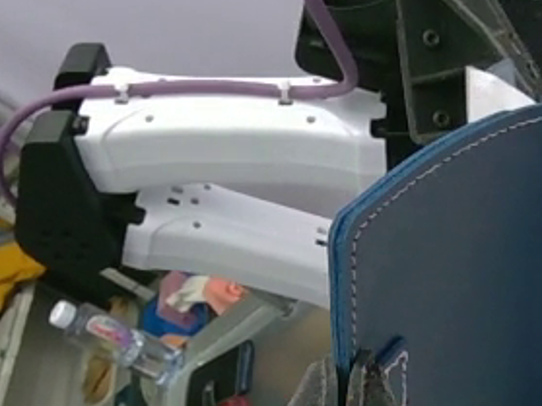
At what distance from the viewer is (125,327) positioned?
104.9 centimetres

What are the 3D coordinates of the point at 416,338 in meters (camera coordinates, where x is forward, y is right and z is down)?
(0.153, 0.030, 0.028)

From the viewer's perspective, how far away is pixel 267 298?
3.069ft

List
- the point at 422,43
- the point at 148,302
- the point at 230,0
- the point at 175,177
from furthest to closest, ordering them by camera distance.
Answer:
the point at 148,302 → the point at 230,0 → the point at 175,177 → the point at 422,43

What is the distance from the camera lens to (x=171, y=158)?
1.527 ft

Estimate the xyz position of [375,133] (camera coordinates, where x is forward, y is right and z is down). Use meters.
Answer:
(0.423, 0.058, -0.038)

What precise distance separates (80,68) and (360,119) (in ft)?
0.577

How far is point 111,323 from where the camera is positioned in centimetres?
103.4

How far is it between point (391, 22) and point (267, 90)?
0.335 feet

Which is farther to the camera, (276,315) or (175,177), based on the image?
(276,315)

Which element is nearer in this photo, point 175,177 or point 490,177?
point 490,177

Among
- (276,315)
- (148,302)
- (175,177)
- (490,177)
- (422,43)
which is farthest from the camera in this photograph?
(148,302)

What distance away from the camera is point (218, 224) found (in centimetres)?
52.0

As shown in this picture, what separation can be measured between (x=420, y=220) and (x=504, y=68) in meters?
0.117

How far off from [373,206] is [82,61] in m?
0.391

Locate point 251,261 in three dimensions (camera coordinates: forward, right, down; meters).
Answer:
(0.526, -0.012, 0.040)

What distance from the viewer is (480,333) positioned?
164mm

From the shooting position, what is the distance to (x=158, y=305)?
105.17 inches

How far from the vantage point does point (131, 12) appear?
0.718 m

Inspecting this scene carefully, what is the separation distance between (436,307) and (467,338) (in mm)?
15

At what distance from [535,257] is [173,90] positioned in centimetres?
33.2

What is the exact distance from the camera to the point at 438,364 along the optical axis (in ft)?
0.524

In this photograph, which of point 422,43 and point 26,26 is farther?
point 26,26
